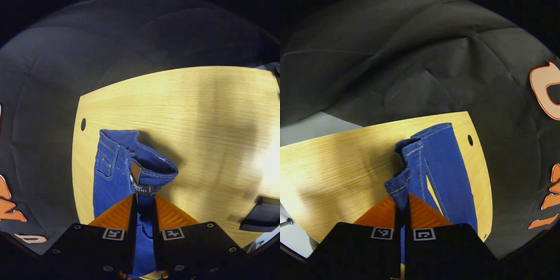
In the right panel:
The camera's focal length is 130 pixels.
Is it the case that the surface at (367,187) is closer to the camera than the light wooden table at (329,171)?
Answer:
no
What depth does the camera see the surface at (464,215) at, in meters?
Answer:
0.358 m
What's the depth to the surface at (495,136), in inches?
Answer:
22.0 in
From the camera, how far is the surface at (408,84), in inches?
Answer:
26.2 in
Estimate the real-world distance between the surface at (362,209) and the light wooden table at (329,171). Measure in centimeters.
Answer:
8.3 cm
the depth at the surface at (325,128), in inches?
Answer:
32.9 in
